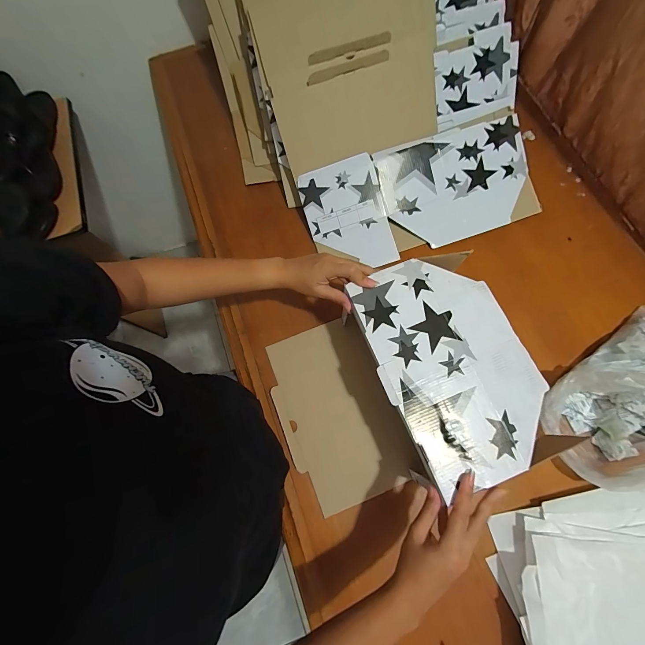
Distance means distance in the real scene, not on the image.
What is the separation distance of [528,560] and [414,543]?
7.67 inches

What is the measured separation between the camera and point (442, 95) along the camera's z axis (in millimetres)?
535

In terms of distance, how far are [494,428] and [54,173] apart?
35.31 inches

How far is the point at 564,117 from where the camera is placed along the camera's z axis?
613 millimetres

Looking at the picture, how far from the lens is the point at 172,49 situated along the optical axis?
2.440 feet

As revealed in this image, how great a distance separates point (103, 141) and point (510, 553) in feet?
4.334

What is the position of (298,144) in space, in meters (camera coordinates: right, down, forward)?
(-0.044, -0.335, 0.571)

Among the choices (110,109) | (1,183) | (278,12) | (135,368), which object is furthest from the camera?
(110,109)

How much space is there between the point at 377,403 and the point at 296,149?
488 millimetres

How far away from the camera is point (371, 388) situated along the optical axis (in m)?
0.490

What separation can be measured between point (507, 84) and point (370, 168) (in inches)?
11.23

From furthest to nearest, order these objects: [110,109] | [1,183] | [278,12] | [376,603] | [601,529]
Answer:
[110,109], [1,183], [278,12], [601,529], [376,603]

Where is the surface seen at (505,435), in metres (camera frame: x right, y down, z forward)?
(0.206, 0.127, 0.341)

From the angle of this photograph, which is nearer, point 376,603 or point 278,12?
point 376,603

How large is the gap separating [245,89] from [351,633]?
32.92 inches

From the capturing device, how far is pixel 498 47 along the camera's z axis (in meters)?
0.514

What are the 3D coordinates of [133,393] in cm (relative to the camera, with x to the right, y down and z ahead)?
(-12.2, 4.6, 19.5)

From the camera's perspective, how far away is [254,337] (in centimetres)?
52.7

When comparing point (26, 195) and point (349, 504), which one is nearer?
point (349, 504)

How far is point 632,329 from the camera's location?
0.478 metres

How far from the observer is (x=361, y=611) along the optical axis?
1.029ft

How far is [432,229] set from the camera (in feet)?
1.835

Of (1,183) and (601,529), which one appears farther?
(1,183)
